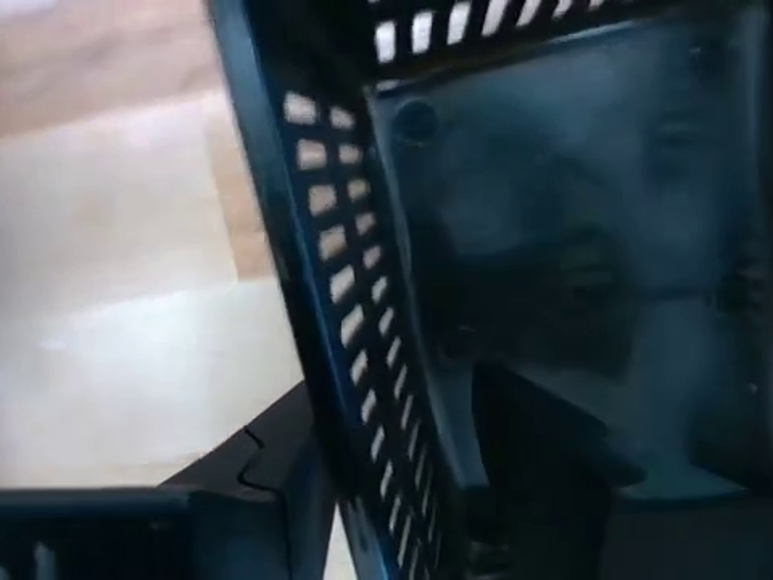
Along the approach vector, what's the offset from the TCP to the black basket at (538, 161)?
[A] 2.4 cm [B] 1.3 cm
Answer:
[A]
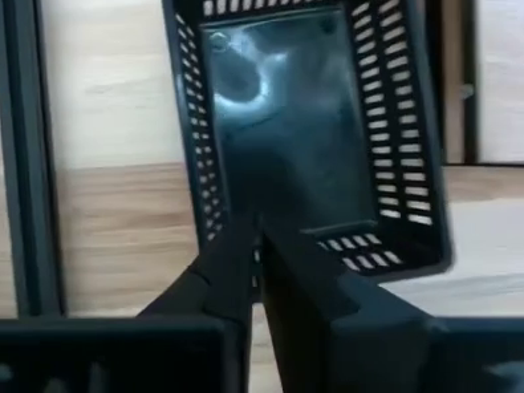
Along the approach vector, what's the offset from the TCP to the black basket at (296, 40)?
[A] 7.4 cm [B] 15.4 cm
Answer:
[B]
